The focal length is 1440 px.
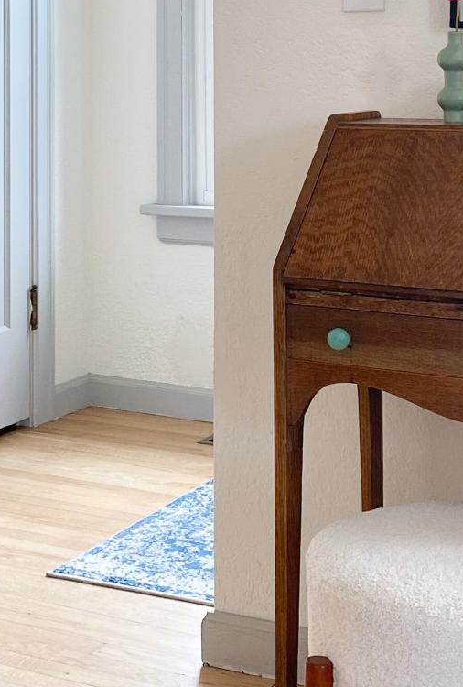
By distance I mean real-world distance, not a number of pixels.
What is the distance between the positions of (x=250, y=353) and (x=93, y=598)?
746 mm

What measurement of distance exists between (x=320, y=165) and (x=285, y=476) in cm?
48

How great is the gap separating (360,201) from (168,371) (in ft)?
8.09

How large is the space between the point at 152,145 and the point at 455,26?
218 centimetres

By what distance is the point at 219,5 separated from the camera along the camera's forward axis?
261 cm

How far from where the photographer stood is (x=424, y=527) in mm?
2020

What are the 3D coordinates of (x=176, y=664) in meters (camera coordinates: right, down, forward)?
(-0.10, 0.60, 2.79)

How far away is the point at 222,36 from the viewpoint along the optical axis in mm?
2625

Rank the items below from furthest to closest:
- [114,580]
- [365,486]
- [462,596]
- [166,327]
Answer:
[166,327]
[114,580]
[365,486]
[462,596]

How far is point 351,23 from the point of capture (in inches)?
98.2

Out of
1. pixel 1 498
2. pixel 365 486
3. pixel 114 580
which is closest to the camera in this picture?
pixel 365 486

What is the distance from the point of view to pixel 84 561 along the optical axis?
3.31m

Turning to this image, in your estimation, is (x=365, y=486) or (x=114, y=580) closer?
(x=365, y=486)

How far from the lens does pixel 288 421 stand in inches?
86.2

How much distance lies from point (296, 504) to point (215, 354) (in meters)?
0.53

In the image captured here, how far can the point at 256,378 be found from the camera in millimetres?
2671

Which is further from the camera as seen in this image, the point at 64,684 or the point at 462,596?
the point at 64,684

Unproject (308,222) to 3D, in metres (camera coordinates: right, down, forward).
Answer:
(0.12, -0.18, 2.16)

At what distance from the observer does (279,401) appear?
7.18ft

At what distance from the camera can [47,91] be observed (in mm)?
4287

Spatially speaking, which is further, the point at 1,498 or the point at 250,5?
the point at 1,498

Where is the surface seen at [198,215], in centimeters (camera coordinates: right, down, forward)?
(-10, -39, 435)

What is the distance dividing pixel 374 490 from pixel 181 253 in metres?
2.09
